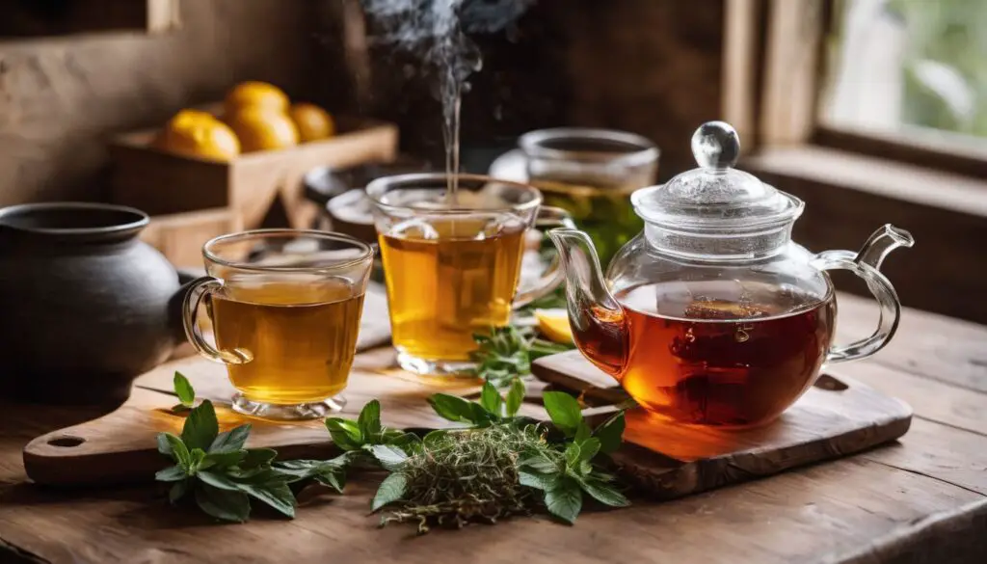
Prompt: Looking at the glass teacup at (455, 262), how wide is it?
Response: 120 mm

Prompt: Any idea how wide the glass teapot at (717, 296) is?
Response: 175 mm

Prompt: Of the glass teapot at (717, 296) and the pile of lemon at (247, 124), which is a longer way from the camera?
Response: the pile of lemon

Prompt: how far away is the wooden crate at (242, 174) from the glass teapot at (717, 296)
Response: 665 mm

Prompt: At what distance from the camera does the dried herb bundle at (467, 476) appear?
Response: 996 mm

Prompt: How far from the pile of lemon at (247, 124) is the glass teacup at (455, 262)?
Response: 563 mm

